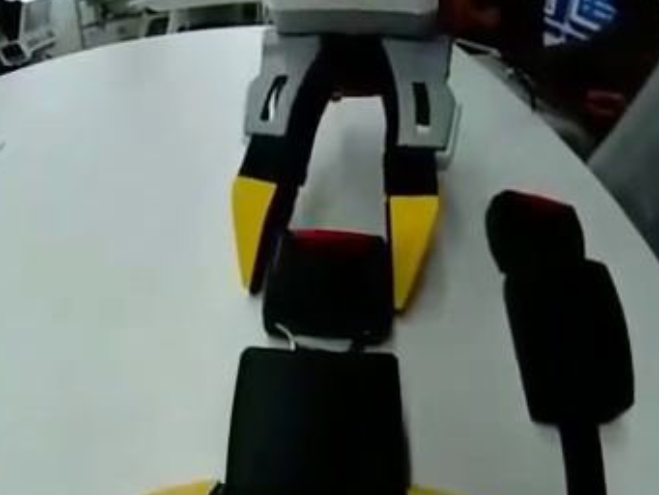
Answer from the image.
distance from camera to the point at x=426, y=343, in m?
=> 0.164 meters
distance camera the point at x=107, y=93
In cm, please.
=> 40.4 centimeters
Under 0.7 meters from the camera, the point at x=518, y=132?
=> yes
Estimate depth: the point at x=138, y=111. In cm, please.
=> 35.2 centimeters
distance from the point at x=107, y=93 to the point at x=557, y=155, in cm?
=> 47.4 centimeters
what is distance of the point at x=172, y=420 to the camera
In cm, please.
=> 13.1 centimeters
